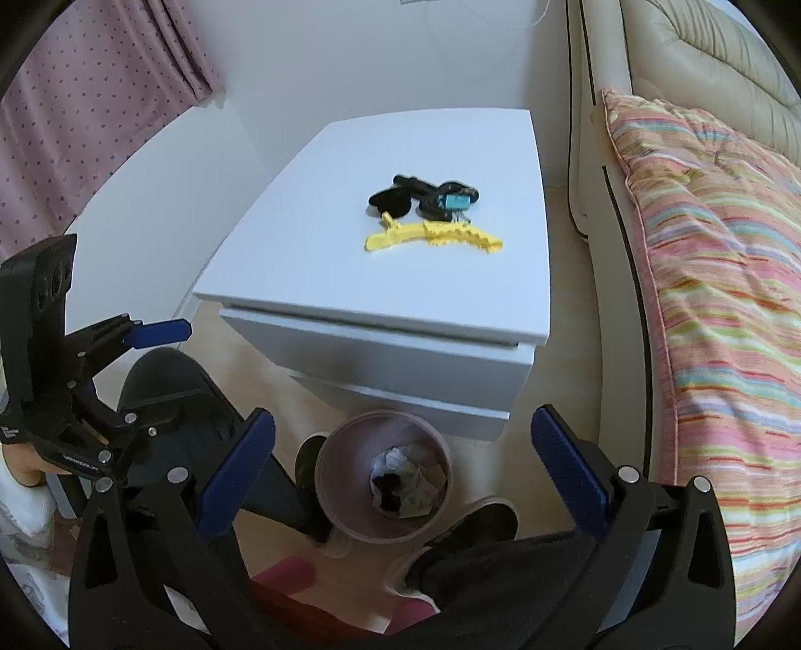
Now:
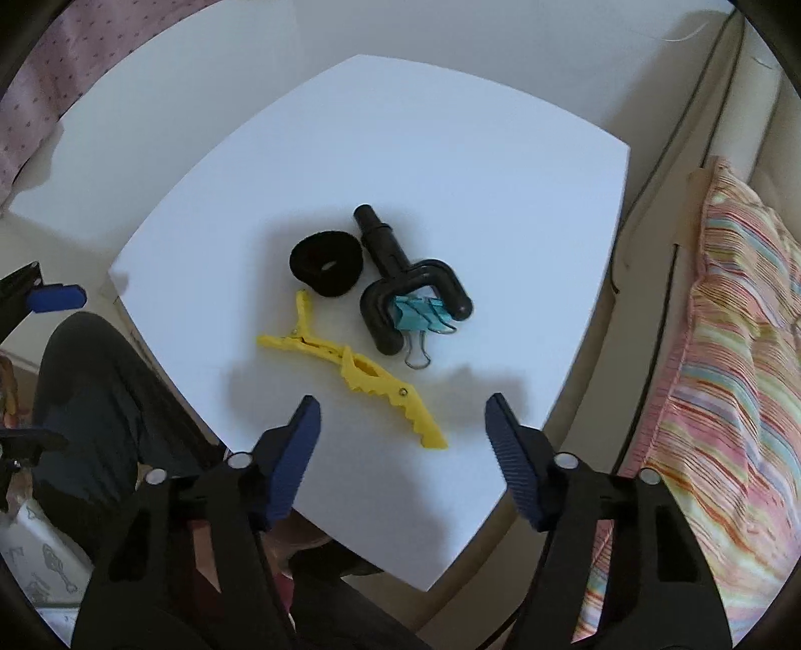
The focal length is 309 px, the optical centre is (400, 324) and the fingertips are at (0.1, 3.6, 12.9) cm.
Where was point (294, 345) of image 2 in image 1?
[393, 233]
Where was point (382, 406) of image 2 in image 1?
[454, 243]
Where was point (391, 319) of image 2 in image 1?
[441, 205]
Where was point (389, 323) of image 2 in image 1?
[441, 207]
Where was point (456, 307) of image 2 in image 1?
[470, 194]
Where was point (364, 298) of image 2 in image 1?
[420, 205]
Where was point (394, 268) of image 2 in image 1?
[430, 190]
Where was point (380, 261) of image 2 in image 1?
[420, 190]
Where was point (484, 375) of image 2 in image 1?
[500, 216]
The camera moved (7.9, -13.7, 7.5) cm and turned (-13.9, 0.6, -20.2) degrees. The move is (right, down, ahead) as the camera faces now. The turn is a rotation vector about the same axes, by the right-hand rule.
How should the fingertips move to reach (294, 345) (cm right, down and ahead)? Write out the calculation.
In image 1: (393, 233)
Lens distortion: small
With the camera's turn undone = (393, 233) rotated by (13.9, -0.6, 20.2) degrees = (438, 148)
Shift in y = 148 − 345 = -197 px
Pixels from centre = 148 − 324 = -176 px
Depth = (focal length × move down − pixels from centre × move ahead) ÷ shift = (309 × (-13.7) − (-176) × 7.5) ÷ (-197) = (-4233.3 − (-1320)) ÷ (-197) = -2913.3 ÷ (-197) = 14.8 cm
Right of the camera ≈ -5.3 cm
Down from the camera ≈ 1.1 cm
Offset = (right, down, depth) − fingertips = (-5.3, 1.1, 14.8) − (0.1, 3.6, 12.9) = (-5.4, -2.5, 1.9) cm
Is that point where the fingertips would close? no
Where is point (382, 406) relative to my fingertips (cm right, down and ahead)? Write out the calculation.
In image 1: (454, 243)
Lens distortion: small
With the camera's turn undone = (454, 243) rotated by (13.9, -0.6, 20.2) degrees = (496, 184)
Shift in y = 184 − 406 = -222 px
Pixels from centre = 184 − 324 = -140 px
Depth = (focal length × move down − pixels from centre × move ahead) ÷ shift = (309 × (-13.7) − (-140) × 7.5) ÷ (-222) = (-4233.3 − (-1050)) ÷ (-222) = -3183.3 ÷ (-222) = 14.3 cm
Right of the camera = (x − centre x) × depth ÷ focal length = (382 − 400) × 14.3 ÷ 309 = -0.8 cm
Down from the camera = (y − centre y) × depth ÷ focal length = (406 − 324) × 14.3 ÷ 309 = 3.8 cm
Offset = (right, down, depth) − fingertips = (-0.8, 3.8, 14.3) − (0.1, 3.6, 12.9) = (-0.9, 0.2, 1.4) cm
Is that point where the fingertips would close? maybe
